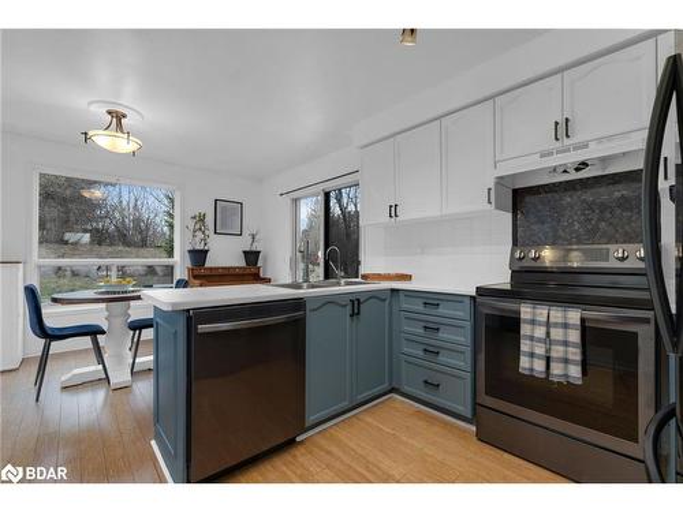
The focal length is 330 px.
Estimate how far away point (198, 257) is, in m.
4.410
